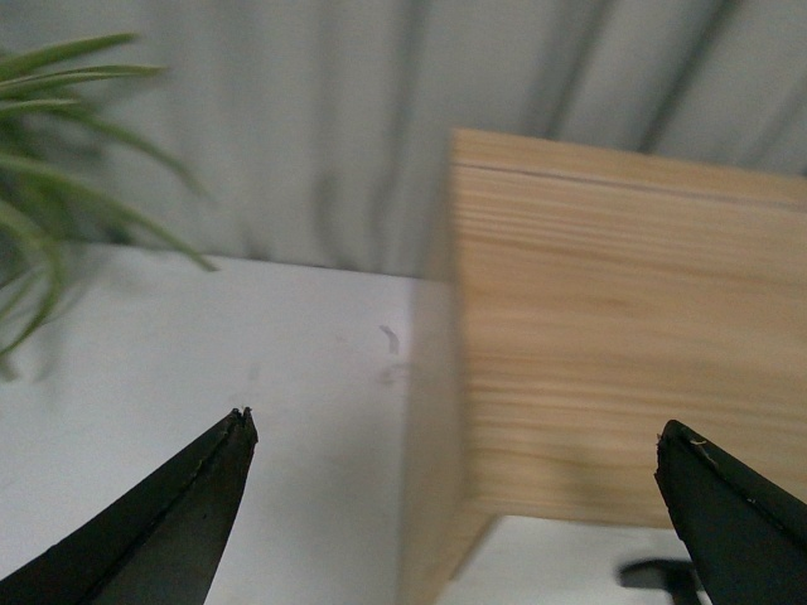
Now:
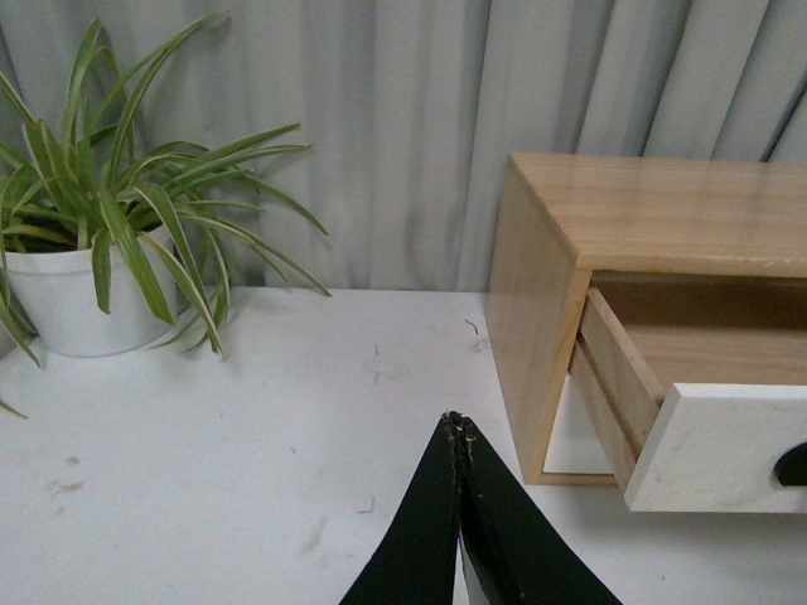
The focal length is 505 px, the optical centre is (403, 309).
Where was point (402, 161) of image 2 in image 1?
[304, 109]
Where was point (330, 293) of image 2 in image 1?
[216, 265]
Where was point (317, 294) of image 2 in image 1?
[196, 267]
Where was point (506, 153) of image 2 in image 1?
[457, 116]
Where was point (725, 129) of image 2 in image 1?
[784, 119]
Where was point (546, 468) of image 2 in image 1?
out of view
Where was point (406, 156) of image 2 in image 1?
[310, 102]
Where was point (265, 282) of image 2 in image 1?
[133, 241]
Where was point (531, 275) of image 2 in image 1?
[435, 380]
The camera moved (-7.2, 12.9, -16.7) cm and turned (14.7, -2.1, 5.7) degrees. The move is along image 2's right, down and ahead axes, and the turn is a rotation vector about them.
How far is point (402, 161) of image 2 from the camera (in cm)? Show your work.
Same point in image 1: (304, 109)
Lens distortion: small
With the camera's turn undone = (304, 109) rotated by (-14.7, 2.1, -5.7) degrees = (317, 257)
Parallax in y = 257 - 161 = 96 px
Pixels from centre = 257 - 309 = -52 px
Depth = (focal length * move down - pixels from centre * move ahead) / parallax = (505 * 12.9 - (-52) * (-16.7)) / 96 = (6514.5 - 868.4) / 96 = 5646.1 / 96 = 58.8 cm
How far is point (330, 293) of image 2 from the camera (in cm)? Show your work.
Same point in image 1: (216, 265)
Lens distortion: small
With the camera's turn undone = (216, 265) rotated by (-14.7, 2.1, -5.7) degrees = (237, 413)
Parallax in y = 413 - 293 = 120 px
Pixels from centre = 413 - 309 = 104 px
Depth = (focal length * move down - pixels from centre * move ahead) / parallax = (505 * 12.9 - 104 * (-16.7)) / 120 = (6514.5 - (-1736.8)) / 120 = 8251.3 / 120 = 68.8 cm
